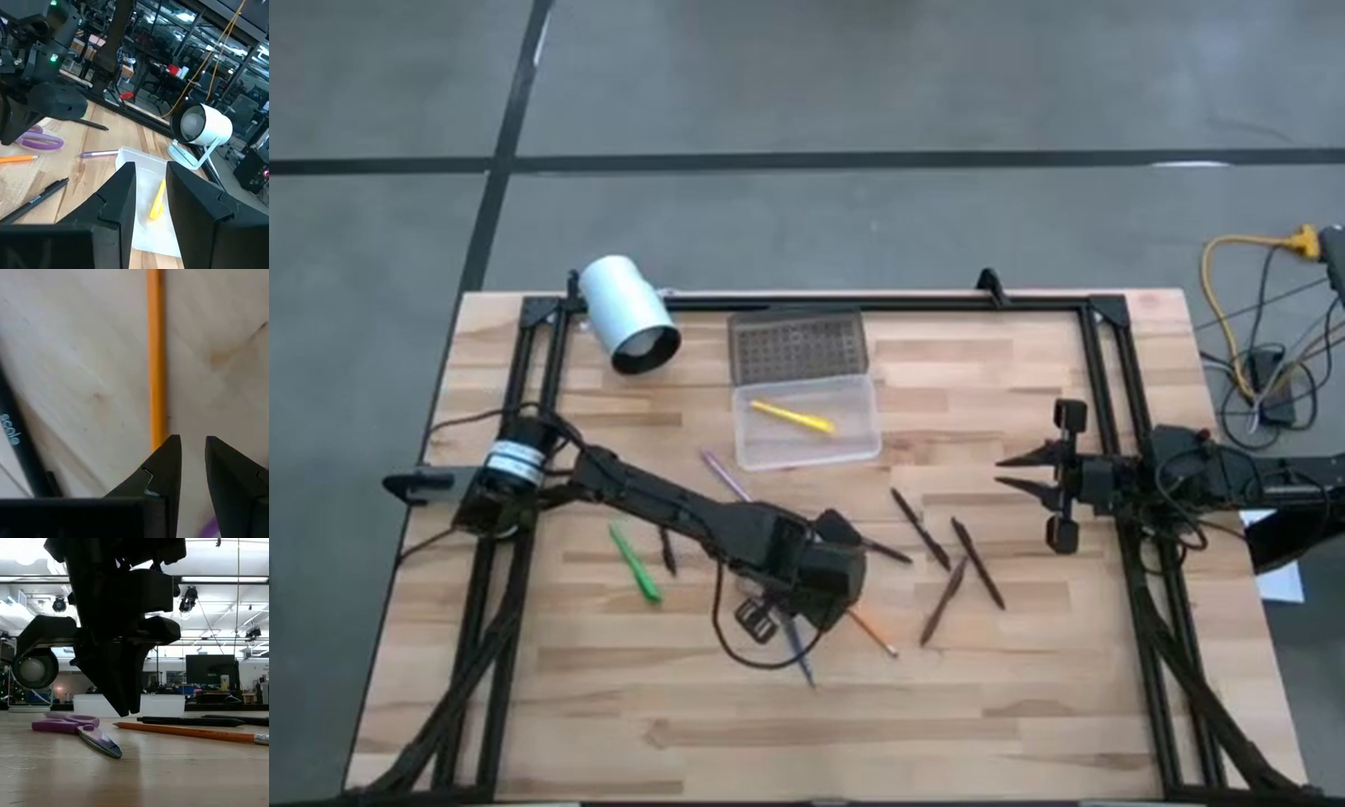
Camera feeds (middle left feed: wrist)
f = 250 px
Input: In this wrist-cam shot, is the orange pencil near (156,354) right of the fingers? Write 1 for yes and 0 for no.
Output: 0
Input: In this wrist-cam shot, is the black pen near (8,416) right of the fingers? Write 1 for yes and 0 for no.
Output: 0
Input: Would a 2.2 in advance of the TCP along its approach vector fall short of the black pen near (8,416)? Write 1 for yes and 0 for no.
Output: 0
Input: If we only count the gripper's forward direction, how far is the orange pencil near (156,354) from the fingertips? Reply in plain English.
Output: Along where the gripper points, the separation between its tips and the orange pencil near (156,354) is 2.9 cm.
